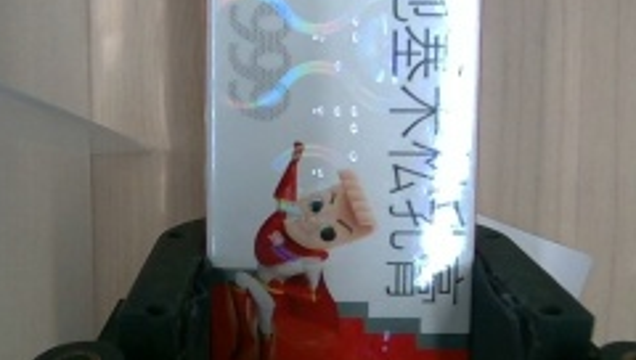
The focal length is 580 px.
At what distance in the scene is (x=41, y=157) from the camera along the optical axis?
14.5 centimetres

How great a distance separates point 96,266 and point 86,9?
66mm

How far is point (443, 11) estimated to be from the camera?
8.7 centimetres

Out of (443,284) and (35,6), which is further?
(35,6)

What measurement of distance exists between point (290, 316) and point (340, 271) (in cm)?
1.0

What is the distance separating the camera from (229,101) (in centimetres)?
8.6

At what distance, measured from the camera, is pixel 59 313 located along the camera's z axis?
0.475 ft

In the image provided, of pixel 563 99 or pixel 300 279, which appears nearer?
pixel 300 279

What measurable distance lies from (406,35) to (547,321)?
0.044 m

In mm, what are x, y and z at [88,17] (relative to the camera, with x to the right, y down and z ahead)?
(-58, -41, 147)

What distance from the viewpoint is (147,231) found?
14.7 cm

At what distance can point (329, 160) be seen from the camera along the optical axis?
8.6 cm

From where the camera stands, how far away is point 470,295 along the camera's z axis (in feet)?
0.285

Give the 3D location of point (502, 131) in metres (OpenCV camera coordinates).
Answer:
(0.047, -0.012, 0.153)

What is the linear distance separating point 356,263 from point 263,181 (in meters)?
0.018

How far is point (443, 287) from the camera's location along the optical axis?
0.086 meters

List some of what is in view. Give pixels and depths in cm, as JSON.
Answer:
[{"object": "glossy red-and-white carton", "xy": [343, 176], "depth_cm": 8.6}]
